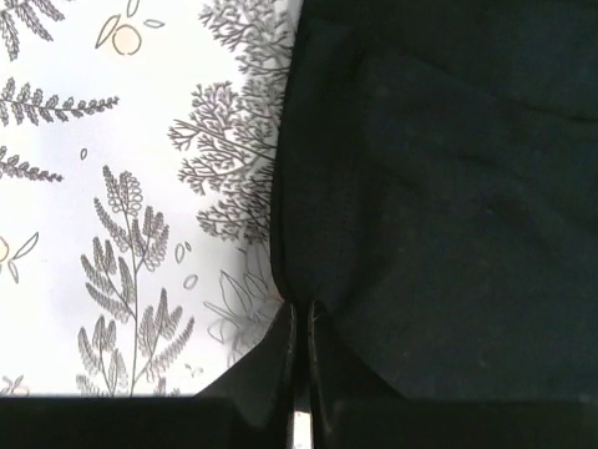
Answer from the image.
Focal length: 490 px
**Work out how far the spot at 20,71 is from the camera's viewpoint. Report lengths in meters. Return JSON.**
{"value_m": 0.132}

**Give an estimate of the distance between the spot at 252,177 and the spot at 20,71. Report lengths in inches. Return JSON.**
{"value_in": 2.6}

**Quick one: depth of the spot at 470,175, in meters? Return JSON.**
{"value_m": 0.148}

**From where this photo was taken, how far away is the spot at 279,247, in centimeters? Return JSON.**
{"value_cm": 15.3}

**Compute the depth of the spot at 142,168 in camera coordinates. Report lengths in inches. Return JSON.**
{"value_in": 5.6}

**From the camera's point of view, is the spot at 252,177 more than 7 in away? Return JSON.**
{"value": false}

